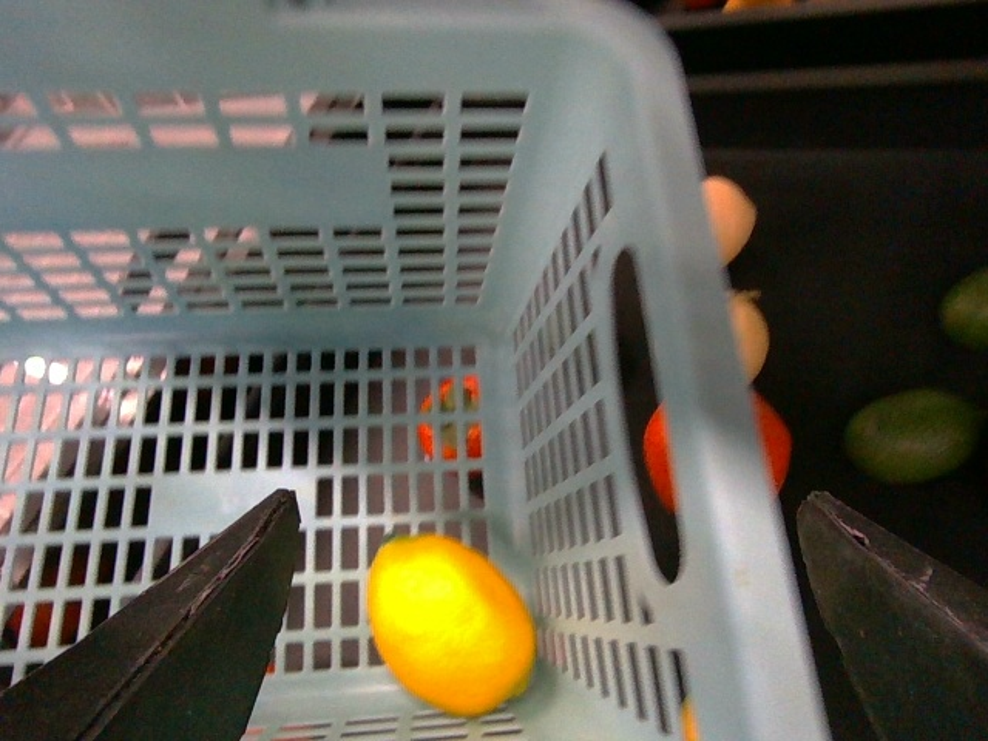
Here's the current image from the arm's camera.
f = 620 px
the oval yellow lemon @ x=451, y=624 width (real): 9 cm
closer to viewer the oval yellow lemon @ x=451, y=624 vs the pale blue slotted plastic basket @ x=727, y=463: The pale blue slotted plastic basket
